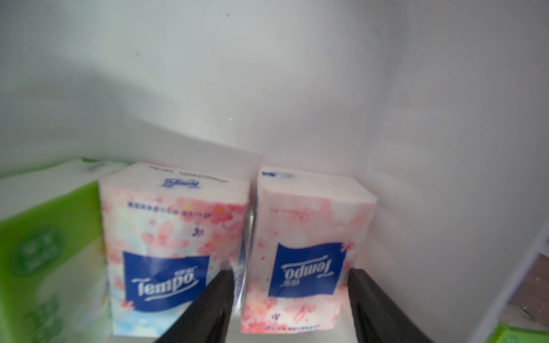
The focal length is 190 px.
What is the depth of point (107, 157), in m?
0.092
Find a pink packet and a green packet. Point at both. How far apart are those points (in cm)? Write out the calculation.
Pink packet: pixel (315, 210), depth ~ 8.4 cm
Green packet: pixel (54, 298), depth ~ 6.8 cm
Gap across the image ~ 9.9 cm
Depth gap = 8.4 - 6.8 = 1.6 cm
Straight-line distance = sqrt(gap across the image**2 + depth gap**2) = sqrt(9.9**2 + 1.6**2) = 10.0 cm
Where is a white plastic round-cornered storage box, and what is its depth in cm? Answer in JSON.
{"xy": [393, 93], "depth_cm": 9.8}
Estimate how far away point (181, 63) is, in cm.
8.5
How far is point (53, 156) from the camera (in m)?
0.087
